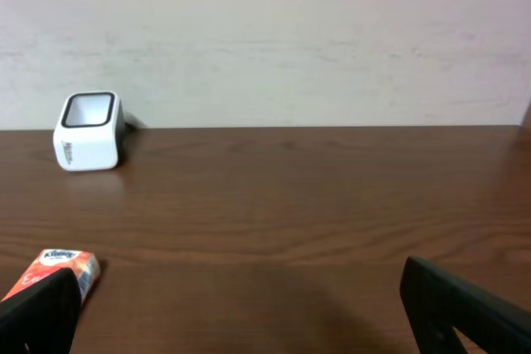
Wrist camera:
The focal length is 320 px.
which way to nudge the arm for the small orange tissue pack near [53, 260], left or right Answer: left
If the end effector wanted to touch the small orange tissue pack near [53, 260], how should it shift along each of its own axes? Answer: 16.6cm left, 12.0cm down and 15.9cm forward
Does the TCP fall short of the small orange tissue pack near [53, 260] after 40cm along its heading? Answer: no
